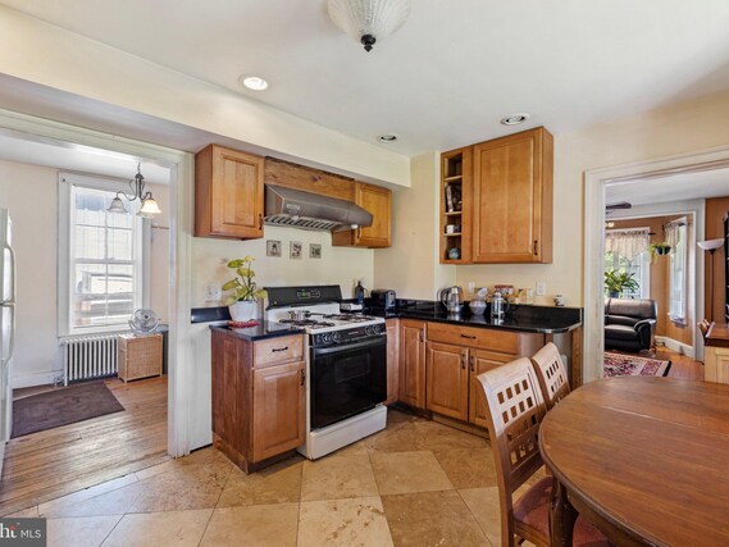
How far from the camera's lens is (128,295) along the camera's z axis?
15.6 ft

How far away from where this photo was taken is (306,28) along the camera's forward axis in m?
1.68

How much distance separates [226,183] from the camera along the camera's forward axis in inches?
96.4

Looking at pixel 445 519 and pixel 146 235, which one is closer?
pixel 445 519

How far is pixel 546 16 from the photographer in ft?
5.18

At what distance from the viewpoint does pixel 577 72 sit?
201 cm

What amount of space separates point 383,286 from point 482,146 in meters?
1.62

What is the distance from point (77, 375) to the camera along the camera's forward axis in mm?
4140

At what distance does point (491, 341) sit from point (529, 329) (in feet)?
0.98

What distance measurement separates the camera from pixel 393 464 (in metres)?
2.40

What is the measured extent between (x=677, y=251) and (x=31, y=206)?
913cm

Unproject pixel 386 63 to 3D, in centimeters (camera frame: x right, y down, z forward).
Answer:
(12, -114, 194)

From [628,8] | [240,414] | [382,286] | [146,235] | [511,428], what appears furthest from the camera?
[146,235]

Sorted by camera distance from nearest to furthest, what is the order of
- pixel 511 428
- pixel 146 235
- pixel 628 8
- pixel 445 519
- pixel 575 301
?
pixel 511 428 < pixel 628 8 < pixel 445 519 < pixel 575 301 < pixel 146 235

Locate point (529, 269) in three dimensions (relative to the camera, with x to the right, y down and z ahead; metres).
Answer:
(1.43, -0.03, 3.10)

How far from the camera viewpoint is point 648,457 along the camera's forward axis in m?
0.95

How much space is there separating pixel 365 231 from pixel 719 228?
17.3ft

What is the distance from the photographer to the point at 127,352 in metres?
4.18

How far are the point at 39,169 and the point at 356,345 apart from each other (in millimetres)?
4167

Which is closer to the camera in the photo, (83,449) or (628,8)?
(628,8)

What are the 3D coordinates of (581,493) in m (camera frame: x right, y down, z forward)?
(0.50, 0.50, 0.82)

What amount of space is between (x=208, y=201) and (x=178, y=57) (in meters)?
0.84

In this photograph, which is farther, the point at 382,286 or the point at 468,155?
the point at 382,286
